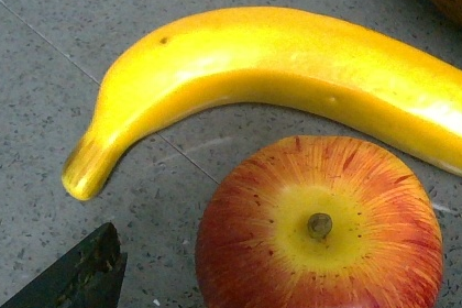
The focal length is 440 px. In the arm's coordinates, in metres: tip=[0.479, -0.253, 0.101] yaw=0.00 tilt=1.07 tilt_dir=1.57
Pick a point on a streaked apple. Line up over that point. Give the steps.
Streaked apple: pixel (318, 257)
Where the gripper would land: (292, 237)
Error right in the picture ≈ 0.006 m
Error up in the picture ≈ -0.005 m
Picture right, in the arm's axes = (cos(yaw), sin(yaw)) = (cos(0.00), sin(0.00)) = (1.000, 0.000)
Picture up, in the arm's axes = (-sin(yaw), cos(yaw)) = (0.000, 1.000)
Move = error right * picture right + error up * picture up = 0.006 * (1.000, 0.000) + (-0.005) * (0.000, 1.000) = (0.006, -0.005) m
New position = tip + move = (0.479, -0.253) + (0.006, -0.005) = (0.485, -0.258) m
Length of the move = sqrt(0.006^2 + (-0.005)^2) = 0.008 m
Lined up before moving (within 0.02 m)? 0.008 < 0.02, so yes
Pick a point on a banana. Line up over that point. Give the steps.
Banana: pixel (322, 93)
Where the gripper would land: (292, 237)
Error right in the picture ≈ 0.018 m
Error up in the picture ≈ 0.073 m
Picture right, in the arm's axes = (cos(yaw), sin(yaw)) = (cos(0.00), sin(0.00)) = (1.000, 0.000)
Picture up, in the arm's axes = (-sin(yaw), cos(yaw)) = (0.000, 1.000)
Move = error right * picture right + error up * picture up = 0.018 * (1.000, 0.000) + 0.073 * (0.000, 1.000) = (0.018, 0.073) m
New position = tip + move = (0.479, -0.253) + (0.018, 0.073) = (0.497, -0.180) m
Length of the move = sqrt(0.018^2 + 0.073^2) = 0.075 m
Lined up before moving (within 0.02 m)? 0.075 >= 0.02, so no
